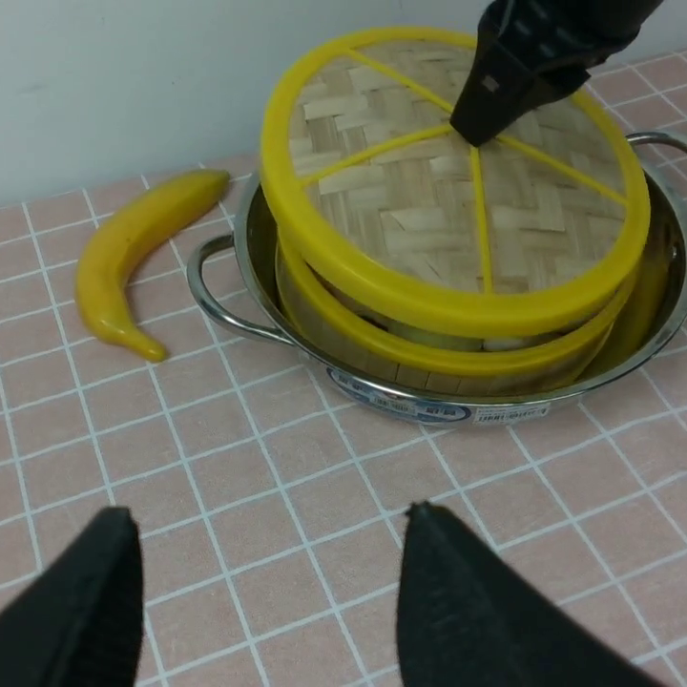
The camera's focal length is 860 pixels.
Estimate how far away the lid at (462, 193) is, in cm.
47.1
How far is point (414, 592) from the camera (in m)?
0.11
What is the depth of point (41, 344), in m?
0.57
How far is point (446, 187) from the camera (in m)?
0.47
